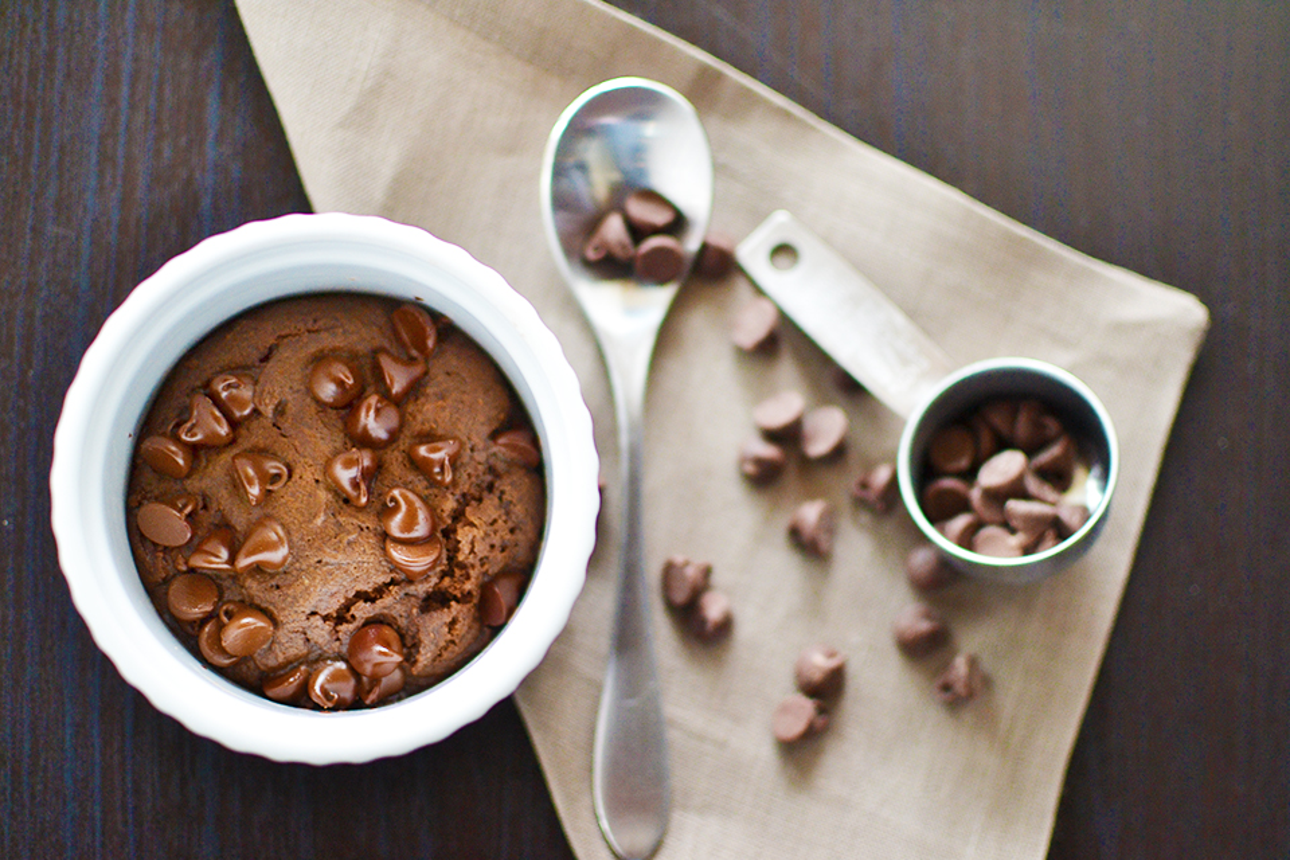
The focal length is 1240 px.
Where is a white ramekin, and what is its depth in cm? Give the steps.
Position in the image: (191, 319)
Opposite edges: (159, 706), (453, 246)
Apparent span = sqrt((453 - 159)^2 + (706 - 246)^2) = 546 px
Physical span ≈ 8.5 cm
Distance = focal length * physical span / apparent span = 1240 * 8.5 / 546 = 19.3 cm
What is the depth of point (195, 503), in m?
0.20
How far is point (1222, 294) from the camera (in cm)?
26.8
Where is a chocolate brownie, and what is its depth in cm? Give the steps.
Position in the image: (336, 499)
Opposite edges: (139, 567), (530, 430)
Apparent span = sqrt((530 - 139)^2 + (567 - 430)^2) = 414 px
Physical span ≈ 6.8 cm
Distance = focal length * physical span / apparent span = 1240 * 6.8 / 414 = 20.4 cm
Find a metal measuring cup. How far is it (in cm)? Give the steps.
Position in the image: (929, 383)
Opposite edges: (751, 233), (1101, 531)
Apparent span = sqrt((1101 - 751)^2 + (531 - 233)^2) = 460 px
Physical span ≈ 9.4 cm
Distance = focal length * physical span / apparent span = 1240 * 9.4 / 460 = 25.3 cm
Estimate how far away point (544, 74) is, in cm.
25.4
